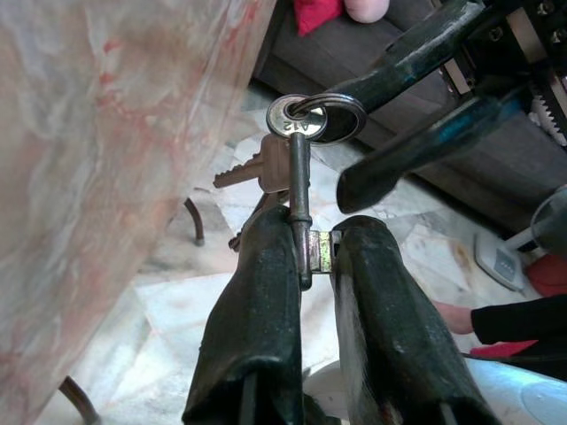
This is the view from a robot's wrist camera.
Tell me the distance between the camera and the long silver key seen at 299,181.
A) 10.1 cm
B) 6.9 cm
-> A)
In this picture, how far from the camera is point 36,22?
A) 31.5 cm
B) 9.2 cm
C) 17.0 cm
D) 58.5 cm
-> C)
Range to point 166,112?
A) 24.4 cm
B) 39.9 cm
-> B)
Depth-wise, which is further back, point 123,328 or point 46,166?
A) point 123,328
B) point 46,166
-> A)
